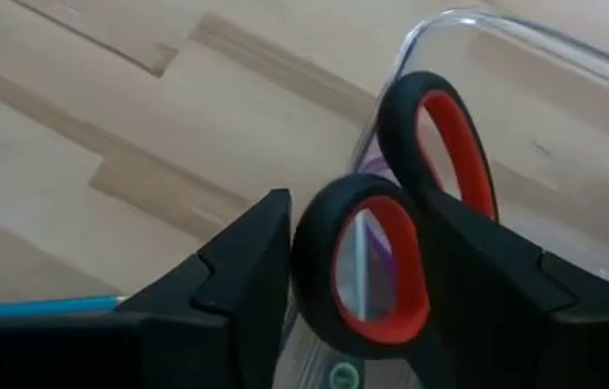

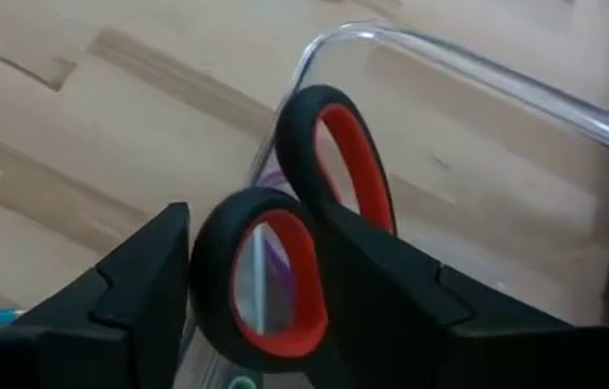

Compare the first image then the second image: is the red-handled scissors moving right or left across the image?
Left.

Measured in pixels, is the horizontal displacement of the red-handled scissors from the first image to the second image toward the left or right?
Left.

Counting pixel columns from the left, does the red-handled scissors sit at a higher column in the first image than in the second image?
Yes.

